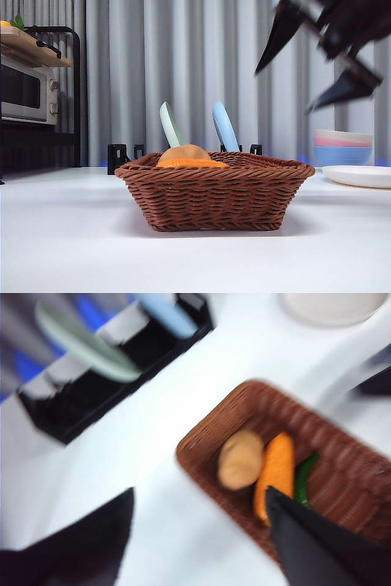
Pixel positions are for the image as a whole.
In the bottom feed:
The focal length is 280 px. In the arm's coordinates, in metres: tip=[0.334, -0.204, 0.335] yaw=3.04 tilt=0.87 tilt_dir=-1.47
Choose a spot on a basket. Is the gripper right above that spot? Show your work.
Basket: at (342, 470)
Where the gripper would land: (251, 557)
Error right in the image ≈ 0.143 m
Error up in the image ≈ 0.110 m
Image right, in the arm's axes = (cos(yaw), sin(yaw)) = (cos(3.04), sin(3.04)) = (-0.995, 0.101)
Image up, in the arm's axes = (-sin(yaw), cos(yaw)) = (-0.101, -0.995)
Move = error right · image right + error up · image up = 0.143 · (-0.995, 0.101) + 0.110 · (-0.101, -0.995) = (-0.153, -0.095) m
New position = tip + move = (0.334, -0.204) + (-0.153, -0.095) = (0.181, -0.299) m
Distance to move = √((-0.153)² + (-0.095)²) = 0.180 m
Lined up (within 0.02 m)? 0.180 ≥ 0.02, so no
